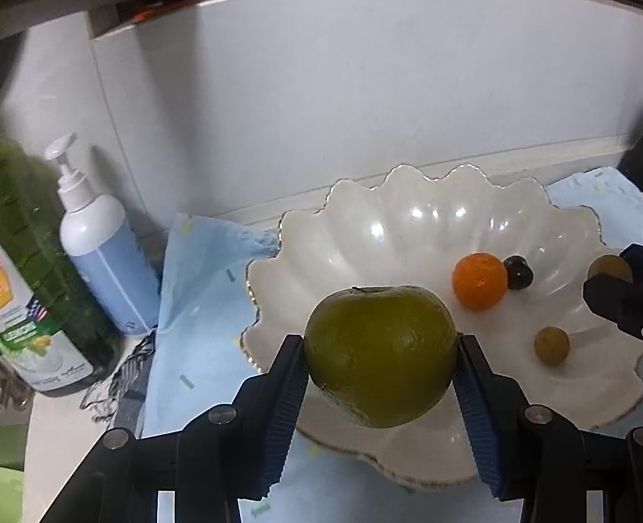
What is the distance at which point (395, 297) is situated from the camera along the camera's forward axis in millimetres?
103

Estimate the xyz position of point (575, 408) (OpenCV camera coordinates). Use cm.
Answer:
(14.5, 9.0, 17.2)

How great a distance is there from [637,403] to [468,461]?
96 mm

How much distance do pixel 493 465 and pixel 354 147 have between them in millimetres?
304

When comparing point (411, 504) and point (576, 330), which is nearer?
point (411, 504)

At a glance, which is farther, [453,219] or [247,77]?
[453,219]

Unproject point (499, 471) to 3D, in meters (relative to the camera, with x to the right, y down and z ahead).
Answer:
(0.033, 0.043, 0.060)

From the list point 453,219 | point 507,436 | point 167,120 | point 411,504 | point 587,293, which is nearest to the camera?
point 507,436

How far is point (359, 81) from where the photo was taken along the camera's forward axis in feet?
0.95

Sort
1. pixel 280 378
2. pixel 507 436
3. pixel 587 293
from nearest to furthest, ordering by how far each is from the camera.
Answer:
pixel 507 436
pixel 280 378
pixel 587 293

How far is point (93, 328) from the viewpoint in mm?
278

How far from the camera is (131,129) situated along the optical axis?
26.9cm

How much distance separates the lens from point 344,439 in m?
0.17

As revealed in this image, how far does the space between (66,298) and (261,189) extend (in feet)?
0.65

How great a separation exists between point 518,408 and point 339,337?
0.161 feet

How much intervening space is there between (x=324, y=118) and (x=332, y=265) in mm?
127

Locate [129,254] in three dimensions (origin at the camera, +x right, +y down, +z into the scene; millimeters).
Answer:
(-155, -4, 274)

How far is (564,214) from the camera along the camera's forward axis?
0.27 meters

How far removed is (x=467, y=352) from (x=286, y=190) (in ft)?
0.89

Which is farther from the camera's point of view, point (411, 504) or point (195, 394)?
point (195, 394)

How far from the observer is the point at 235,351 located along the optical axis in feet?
0.96

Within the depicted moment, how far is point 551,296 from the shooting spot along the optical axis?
26.4 cm

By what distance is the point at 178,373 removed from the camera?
0.923ft
